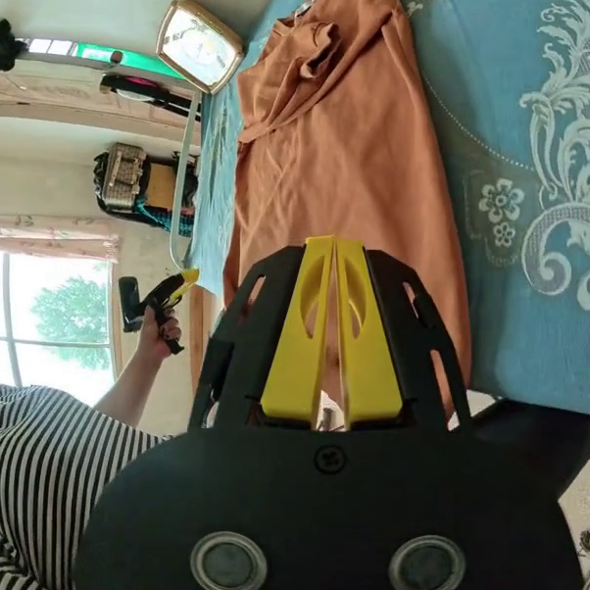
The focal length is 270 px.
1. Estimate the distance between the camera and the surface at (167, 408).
about 380.4 cm
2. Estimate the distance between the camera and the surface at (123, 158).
about 229.9 cm
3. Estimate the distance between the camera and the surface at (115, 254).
about 321.2 cm
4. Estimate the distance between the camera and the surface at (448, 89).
about 23.4 cm
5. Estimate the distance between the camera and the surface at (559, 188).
about 15.7 cm
